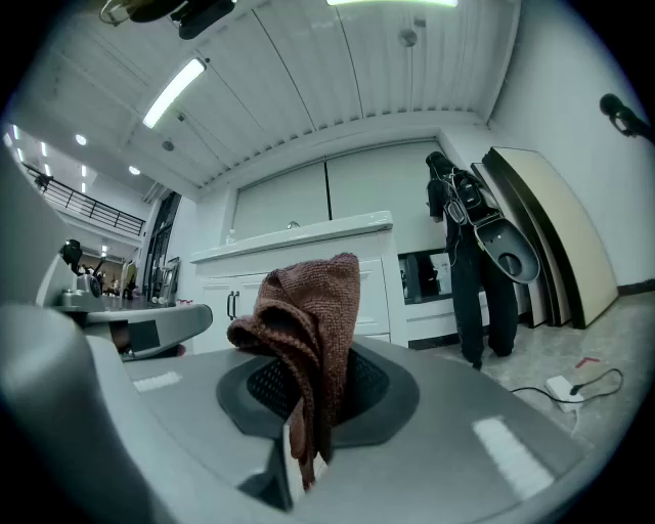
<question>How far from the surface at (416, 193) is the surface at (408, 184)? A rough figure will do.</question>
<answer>Approximately 6 inches.</answer>
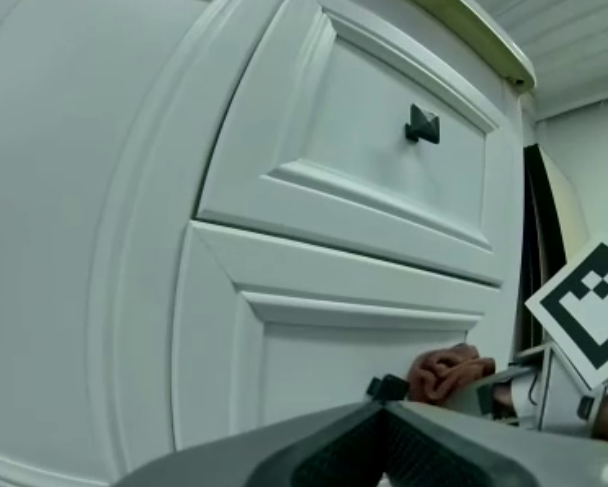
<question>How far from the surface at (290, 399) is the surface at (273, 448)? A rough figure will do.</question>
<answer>Approximately 4 inches.</answer>
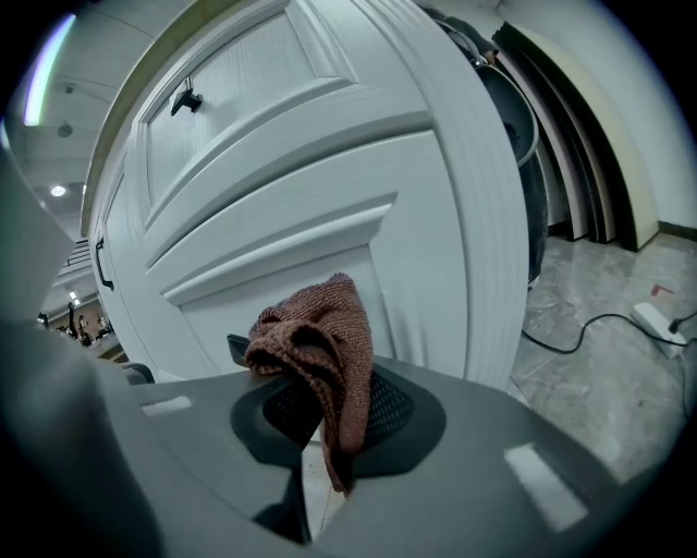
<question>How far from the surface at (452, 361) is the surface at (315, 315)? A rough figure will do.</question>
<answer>Approximately 4 inches.</answer>
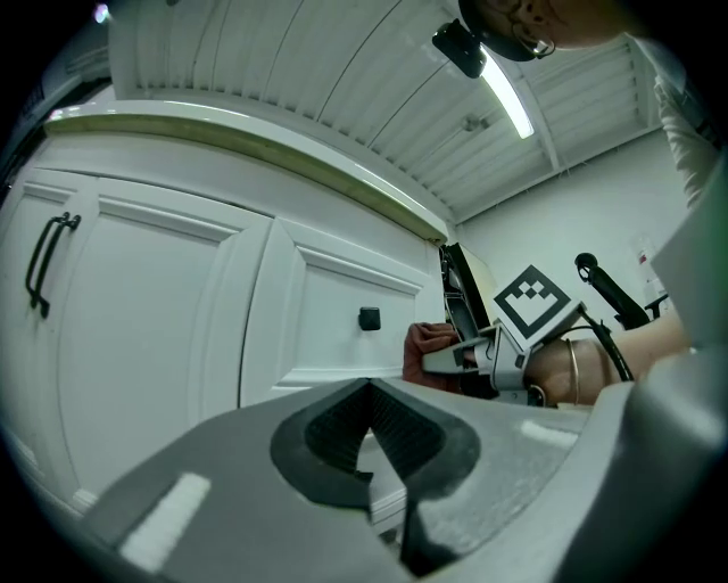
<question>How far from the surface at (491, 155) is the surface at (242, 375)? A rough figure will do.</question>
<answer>Approximately 118 inches.</answer>
